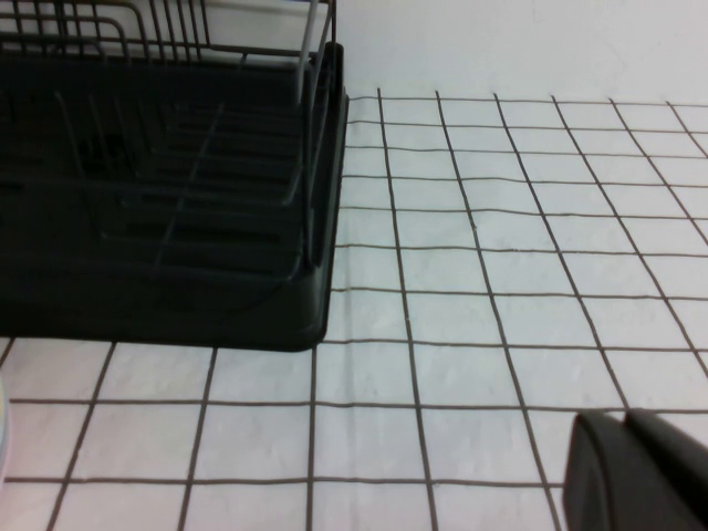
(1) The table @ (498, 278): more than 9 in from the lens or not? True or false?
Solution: true
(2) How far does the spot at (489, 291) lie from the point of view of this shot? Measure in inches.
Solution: 15.8 in
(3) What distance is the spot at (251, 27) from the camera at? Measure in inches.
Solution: 22.0 in
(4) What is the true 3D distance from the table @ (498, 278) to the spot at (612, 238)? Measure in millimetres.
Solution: 96 mm
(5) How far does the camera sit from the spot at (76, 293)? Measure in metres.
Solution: 0.335 m
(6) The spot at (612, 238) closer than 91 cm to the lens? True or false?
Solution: true
